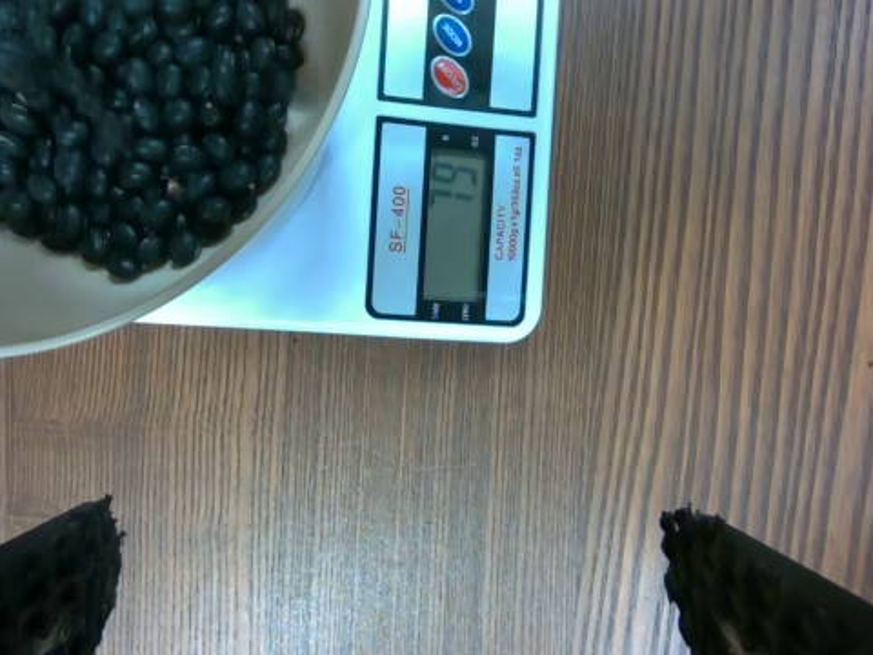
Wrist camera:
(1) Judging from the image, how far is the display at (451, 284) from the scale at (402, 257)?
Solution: 0.019 m.
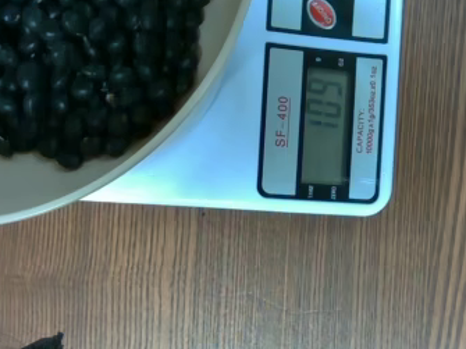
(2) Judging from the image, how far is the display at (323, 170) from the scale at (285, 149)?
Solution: 0.019 m.
